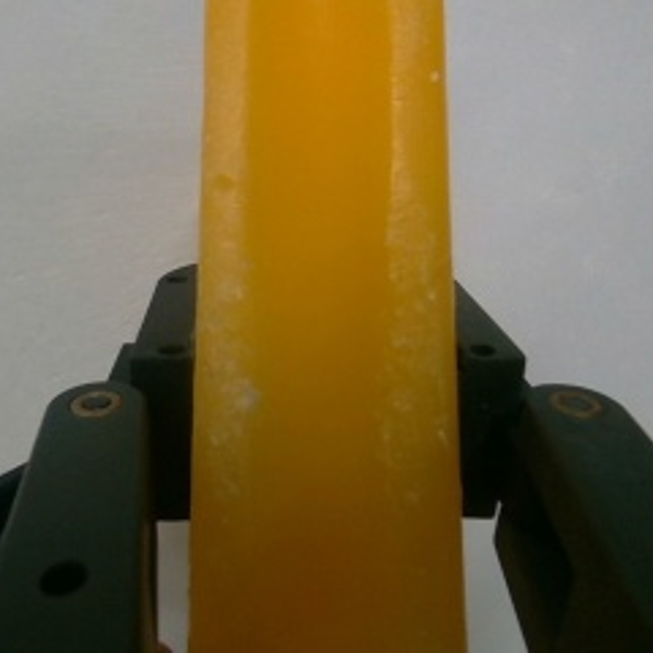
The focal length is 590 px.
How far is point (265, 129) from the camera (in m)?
0.077
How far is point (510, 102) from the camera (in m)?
0.146
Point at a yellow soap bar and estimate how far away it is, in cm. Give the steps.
Location: (325, 482)
Edge pixels: (197, 326), (453, 326)
Apparent span = 453 - 197 = 256 px
True span: about 3.3 cm
Distance from the camera = focal length * true span / apparent span = 590 * 3.3 / 256 = 7.6 cm
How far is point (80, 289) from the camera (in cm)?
13.2
